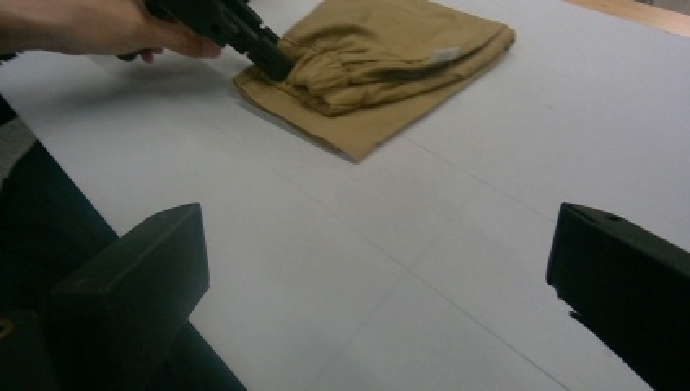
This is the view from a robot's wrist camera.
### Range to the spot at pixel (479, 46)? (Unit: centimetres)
31.7 cm

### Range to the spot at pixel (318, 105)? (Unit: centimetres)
29.4 cm

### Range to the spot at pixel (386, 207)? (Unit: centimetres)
24.6 cm

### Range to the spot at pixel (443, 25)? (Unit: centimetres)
34.9 cm

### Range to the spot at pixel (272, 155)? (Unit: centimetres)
27.8 cm

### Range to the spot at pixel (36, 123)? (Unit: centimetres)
30.7 cm

